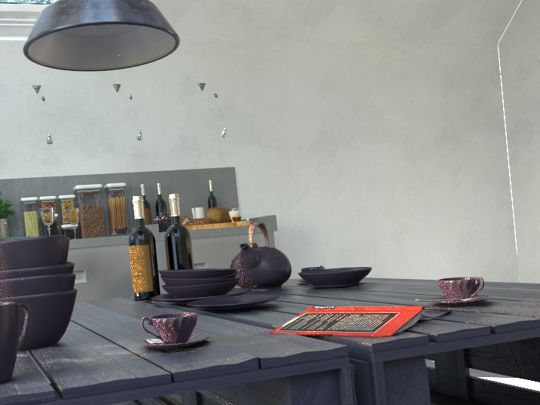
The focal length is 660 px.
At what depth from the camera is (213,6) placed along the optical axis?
453 centimetres

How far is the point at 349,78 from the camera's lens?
17.0ft

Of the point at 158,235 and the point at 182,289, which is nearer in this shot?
the point at 182,289

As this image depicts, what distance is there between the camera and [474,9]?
5.45 m

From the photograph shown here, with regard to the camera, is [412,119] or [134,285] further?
[412,119]

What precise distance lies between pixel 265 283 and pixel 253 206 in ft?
8.42

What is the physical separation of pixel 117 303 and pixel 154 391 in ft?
4.14

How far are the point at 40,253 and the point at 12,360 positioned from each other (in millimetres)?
312

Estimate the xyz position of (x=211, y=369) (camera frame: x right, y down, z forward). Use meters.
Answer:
(-0.08, 0.23, 0.90)

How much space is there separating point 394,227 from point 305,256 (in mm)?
791

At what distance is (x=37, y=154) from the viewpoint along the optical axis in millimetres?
4093

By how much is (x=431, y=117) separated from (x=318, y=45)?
1.09m

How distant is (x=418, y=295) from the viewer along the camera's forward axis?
1682mm

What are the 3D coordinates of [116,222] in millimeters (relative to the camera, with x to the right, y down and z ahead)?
(-980, 122, 4150)

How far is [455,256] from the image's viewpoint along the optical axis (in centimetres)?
545

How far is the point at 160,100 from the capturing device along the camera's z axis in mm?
4493

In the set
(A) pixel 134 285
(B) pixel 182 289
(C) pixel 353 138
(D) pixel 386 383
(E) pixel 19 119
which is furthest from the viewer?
(C) pixel 353 138

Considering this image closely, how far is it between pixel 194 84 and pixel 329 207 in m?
1.32

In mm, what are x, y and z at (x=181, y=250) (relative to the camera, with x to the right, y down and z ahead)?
(-294, 160, 2171)

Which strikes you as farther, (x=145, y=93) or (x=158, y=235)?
(x=145, y=93)

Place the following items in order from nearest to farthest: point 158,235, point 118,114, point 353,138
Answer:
1. point 158,235
2. point 118,114
3. point 353,138

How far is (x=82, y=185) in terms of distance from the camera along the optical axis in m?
4.07

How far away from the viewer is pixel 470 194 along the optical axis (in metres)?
5.56
